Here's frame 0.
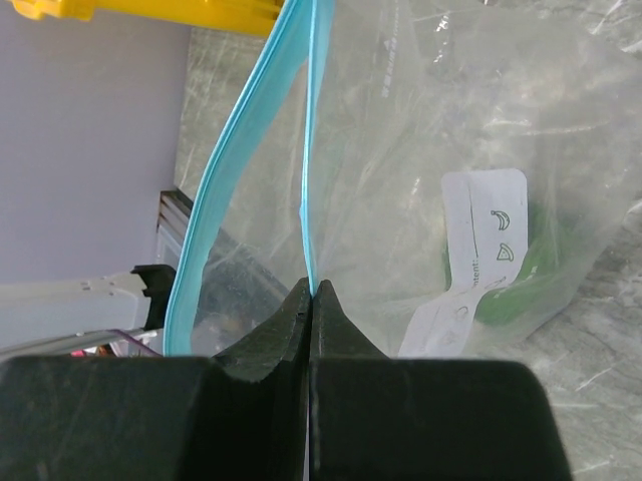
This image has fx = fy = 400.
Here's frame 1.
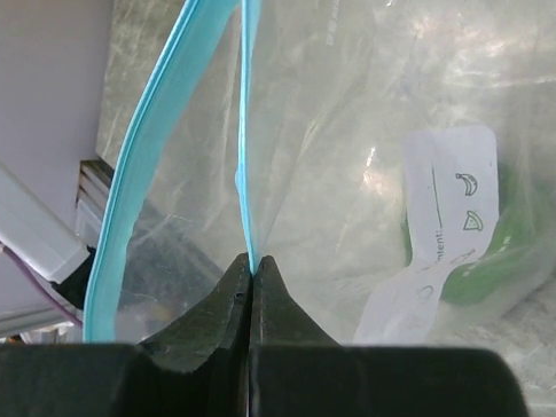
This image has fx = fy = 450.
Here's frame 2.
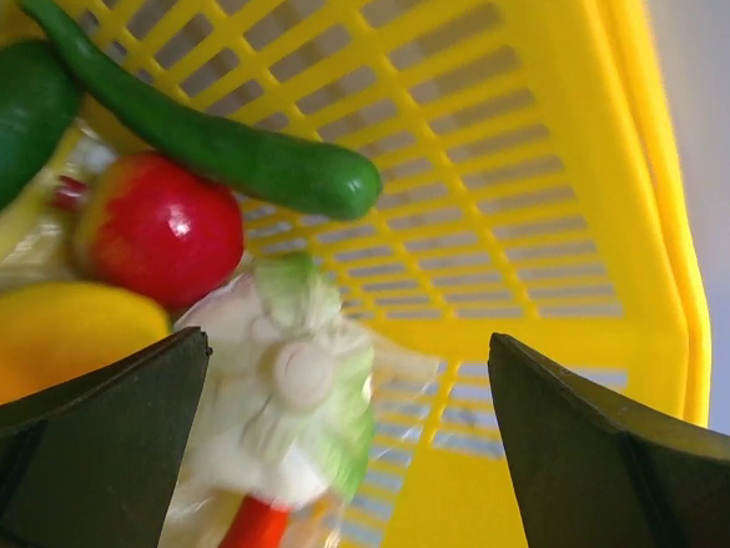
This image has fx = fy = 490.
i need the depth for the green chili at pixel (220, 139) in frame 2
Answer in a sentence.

The depth is 205 millimeters.

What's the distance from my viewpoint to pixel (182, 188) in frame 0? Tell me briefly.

733 millimeters.

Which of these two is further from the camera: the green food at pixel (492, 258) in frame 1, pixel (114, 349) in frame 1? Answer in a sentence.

The green food at pixel (492, 258) in frame 1 is further away.

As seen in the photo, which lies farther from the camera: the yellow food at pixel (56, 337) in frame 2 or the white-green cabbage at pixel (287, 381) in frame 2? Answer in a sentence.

The white-green cabbage is the farther one.

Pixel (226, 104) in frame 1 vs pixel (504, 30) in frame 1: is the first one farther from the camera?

Yep

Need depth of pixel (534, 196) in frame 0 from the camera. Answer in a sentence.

Pixel (534, 196) in frame 0 sits about 299 millimeters away.

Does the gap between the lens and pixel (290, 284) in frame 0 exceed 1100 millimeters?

Nope

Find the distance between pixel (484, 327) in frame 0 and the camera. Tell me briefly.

Maybe 330 millimeters.

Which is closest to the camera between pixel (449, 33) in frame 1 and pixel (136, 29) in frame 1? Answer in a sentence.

It's pixel (449, 33) in frame 1.

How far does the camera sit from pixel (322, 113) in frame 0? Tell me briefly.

About 444 millimeters from the camera.

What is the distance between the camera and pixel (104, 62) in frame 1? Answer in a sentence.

The depth is 728 millimeters.

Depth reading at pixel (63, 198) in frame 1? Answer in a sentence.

The depth is 797 millimeters.

